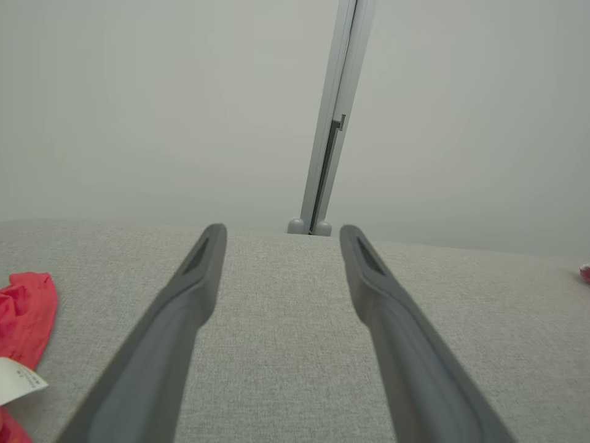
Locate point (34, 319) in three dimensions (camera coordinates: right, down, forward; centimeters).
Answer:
(-20.5, 7.7, 23.1)

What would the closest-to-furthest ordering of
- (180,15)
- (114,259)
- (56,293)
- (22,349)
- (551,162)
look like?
(22,349) → (56,293) → (114,259) → (180,15) → (551,162)

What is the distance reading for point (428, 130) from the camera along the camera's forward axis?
68.4 cm

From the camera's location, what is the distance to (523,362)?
0.900 feet

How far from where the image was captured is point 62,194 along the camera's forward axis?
0.71 metres

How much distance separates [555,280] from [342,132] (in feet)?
1.53

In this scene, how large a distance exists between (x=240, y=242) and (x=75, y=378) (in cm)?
23.0

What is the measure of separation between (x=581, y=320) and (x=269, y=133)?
0.59m

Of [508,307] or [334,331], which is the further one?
[508,307]

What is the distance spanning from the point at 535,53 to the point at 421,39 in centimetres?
25.4

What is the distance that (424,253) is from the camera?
454 mm

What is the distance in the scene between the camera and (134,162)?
0.68m

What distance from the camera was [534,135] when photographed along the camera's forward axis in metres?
0.70

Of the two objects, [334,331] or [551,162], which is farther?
[551,162]

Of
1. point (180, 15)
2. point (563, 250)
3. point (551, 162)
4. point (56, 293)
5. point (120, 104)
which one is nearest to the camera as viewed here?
point (56, 293)

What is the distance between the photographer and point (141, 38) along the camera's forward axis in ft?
1.85

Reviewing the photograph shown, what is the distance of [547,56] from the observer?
2.018ft

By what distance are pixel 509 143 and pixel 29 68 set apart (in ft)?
3.48

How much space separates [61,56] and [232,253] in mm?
566

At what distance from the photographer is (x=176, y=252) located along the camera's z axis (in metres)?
0.37

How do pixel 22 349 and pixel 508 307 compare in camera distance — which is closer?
pixel 22 349

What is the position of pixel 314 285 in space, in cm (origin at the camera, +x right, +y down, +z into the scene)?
(2.2, 7.0, 33.7)

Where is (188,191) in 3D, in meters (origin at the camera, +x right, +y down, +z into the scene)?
(-0.257, -0.073, 0.720)
